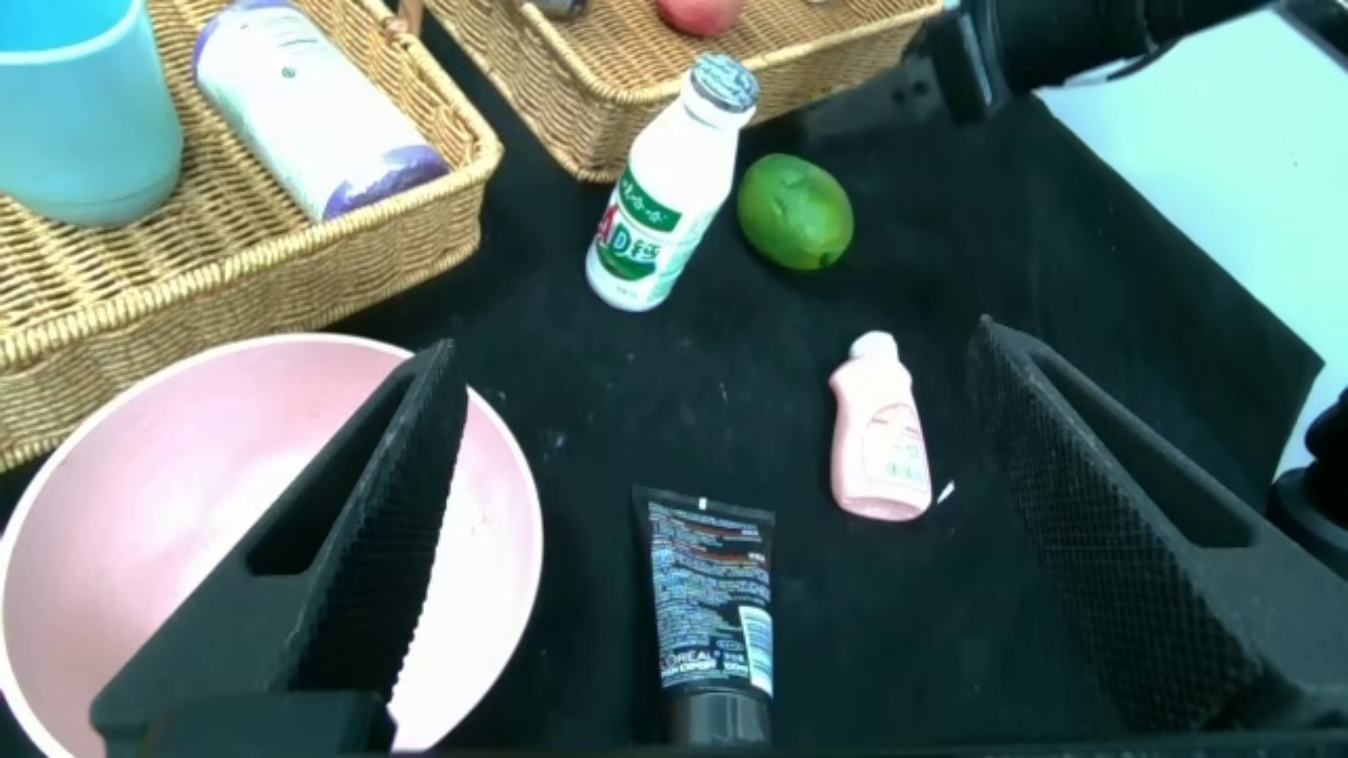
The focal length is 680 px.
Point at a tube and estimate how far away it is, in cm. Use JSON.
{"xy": [704, 535], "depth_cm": 32.0}
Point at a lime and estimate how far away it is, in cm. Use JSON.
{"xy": [793, 196], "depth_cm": 40.7}
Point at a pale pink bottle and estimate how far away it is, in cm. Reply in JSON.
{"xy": [881, 476], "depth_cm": 35.5}
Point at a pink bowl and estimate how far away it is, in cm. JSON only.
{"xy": [171, 470], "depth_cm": 23.5}
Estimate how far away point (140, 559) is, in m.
0.229
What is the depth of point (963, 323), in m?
0.479
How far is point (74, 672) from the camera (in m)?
0.195
